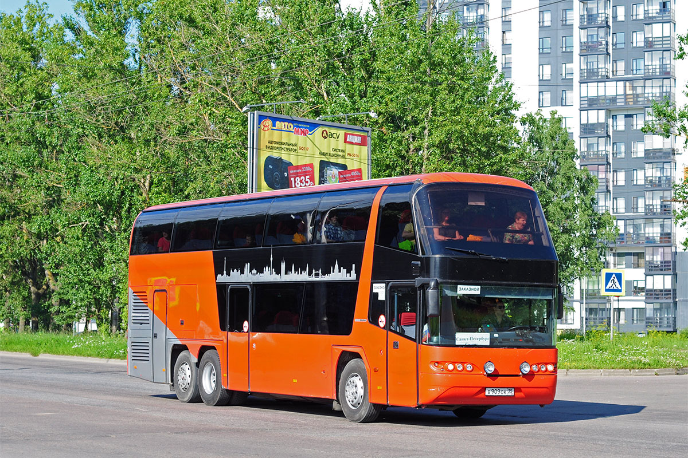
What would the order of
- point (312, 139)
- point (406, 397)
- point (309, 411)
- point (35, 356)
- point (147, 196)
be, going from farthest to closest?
point (147, 196)
point (35, 356)
point (312, 139)
point (309, 411)
point (406, 397)

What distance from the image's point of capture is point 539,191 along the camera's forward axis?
74000mm

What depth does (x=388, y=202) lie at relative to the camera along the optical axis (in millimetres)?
16016

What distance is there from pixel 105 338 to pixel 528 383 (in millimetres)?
30515

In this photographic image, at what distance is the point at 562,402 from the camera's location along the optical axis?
66.8 ft

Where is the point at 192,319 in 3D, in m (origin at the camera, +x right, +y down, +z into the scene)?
(-3.03, 1.81, 20.42)

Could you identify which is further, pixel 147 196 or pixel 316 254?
pixel 147 196

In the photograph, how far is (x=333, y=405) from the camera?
17297 mm

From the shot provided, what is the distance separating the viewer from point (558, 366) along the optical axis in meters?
29.5

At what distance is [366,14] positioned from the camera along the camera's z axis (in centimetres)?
5000

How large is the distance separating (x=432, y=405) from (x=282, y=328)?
3.88 m

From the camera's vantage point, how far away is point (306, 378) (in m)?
17.3

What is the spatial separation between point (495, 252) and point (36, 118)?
4965 centimetres

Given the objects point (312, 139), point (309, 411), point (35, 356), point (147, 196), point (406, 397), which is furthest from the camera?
point (147, 196)

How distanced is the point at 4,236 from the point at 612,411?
165 feet

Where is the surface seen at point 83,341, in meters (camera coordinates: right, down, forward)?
(-10.77, 4.67, 42.16)

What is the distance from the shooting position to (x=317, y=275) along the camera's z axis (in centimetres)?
1730

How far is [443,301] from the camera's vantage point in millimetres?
15031

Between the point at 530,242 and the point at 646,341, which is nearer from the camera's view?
the point at 530,242

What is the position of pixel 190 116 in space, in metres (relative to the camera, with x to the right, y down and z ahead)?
(-7.27, -5.34, 48.25)

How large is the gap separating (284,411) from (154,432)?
4710 millimetres

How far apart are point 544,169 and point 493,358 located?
63021 millimetres
